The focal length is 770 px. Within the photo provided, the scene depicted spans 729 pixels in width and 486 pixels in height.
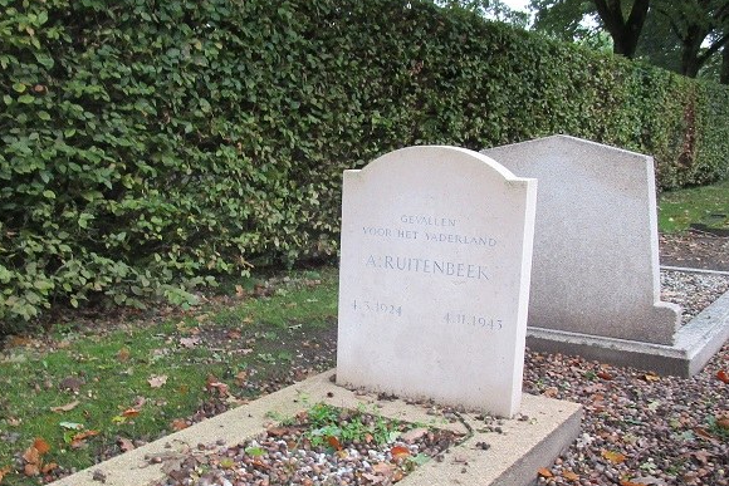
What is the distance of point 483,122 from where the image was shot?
10355 millimetres

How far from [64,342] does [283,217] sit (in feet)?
9.31

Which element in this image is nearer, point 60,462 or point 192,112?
point 60,462

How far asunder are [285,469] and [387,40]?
6104mm

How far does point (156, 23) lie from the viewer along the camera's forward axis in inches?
237

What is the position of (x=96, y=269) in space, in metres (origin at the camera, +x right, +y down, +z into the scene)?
(-2.08, 0.20, 5.75)

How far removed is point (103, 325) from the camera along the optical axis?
5694 mm

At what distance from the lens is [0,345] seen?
506 centimetres

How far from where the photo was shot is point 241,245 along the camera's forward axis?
7.04 m

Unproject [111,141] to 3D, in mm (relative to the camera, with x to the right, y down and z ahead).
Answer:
(-1891, -760, 5569)

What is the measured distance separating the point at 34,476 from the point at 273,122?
4.44 metres

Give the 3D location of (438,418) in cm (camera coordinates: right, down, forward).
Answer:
(39, 95, 417)

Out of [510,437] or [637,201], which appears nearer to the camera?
[510,437]

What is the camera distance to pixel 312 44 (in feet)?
24.8

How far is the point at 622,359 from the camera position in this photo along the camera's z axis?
5.93 metres

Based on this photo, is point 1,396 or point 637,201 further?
point 637,201

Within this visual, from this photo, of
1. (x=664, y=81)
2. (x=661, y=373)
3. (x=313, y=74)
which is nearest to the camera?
(x=661, y=373)

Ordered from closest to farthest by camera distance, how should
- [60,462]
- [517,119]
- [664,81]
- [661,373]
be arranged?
1. [60,462]
2. [661,373]
3. [517,119]
4. [664,81]

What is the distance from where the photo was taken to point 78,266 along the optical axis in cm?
550

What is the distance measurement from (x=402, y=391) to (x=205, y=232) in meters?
2.96

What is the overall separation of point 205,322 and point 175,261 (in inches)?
24.9

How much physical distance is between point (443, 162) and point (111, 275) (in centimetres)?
291

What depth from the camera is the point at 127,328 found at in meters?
5.68
